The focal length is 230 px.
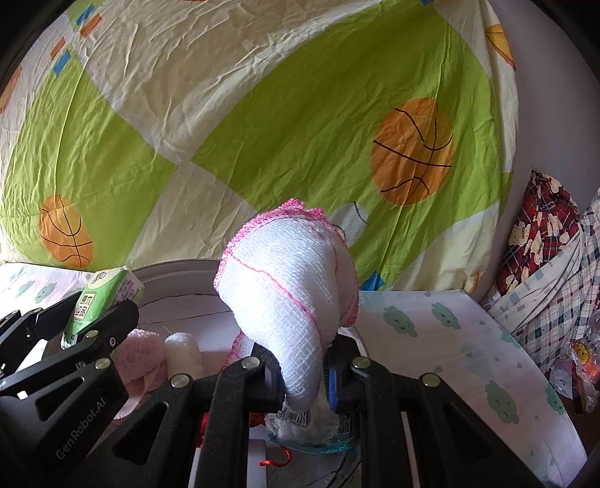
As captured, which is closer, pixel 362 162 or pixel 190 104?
pixel 190 104

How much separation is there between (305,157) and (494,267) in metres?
0.483

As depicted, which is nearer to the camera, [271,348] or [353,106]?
[271,348]

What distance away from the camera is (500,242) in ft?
1.208

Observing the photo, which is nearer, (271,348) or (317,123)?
(271,348)

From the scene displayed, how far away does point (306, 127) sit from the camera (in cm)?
24.5

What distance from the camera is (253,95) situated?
0.665ft

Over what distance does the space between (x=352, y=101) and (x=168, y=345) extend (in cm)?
33.2

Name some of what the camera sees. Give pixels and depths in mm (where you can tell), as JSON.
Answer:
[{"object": "clear plastic packet", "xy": [311, 428]}, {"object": "rolled pink cloth", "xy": [140, 352], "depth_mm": 135}, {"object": "small white roll", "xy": [183, 351], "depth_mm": 166}]

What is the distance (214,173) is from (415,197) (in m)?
0.271

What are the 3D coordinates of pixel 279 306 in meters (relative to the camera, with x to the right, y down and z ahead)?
(-0.009, 0.018, 0.087)

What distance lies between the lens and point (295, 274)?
3.71 inches

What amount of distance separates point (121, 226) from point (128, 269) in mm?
207

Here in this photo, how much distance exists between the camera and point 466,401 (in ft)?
0.533

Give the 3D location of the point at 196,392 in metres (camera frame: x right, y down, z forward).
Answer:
(-0.038, 0.048, 0.067)

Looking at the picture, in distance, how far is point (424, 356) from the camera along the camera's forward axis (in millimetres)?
229

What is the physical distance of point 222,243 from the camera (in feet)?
0.997

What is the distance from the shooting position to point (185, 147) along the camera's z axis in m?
0.218
